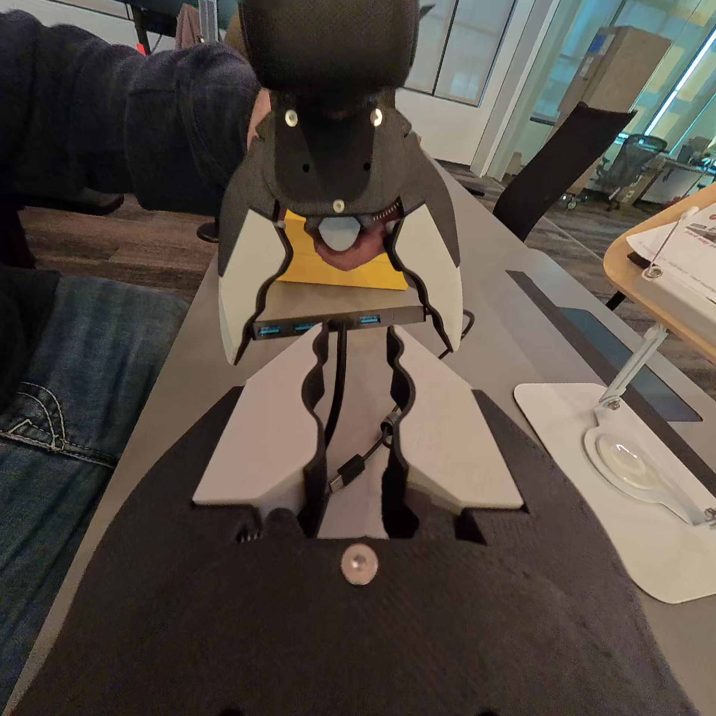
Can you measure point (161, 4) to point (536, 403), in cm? Straight line: 395.5 cm.
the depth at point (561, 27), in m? It's about 3.566 m away.
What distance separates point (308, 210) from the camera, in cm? Point (308, 210) sits about 15.6 cm away.
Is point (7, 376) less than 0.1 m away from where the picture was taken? Nope
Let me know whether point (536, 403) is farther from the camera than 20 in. Nope
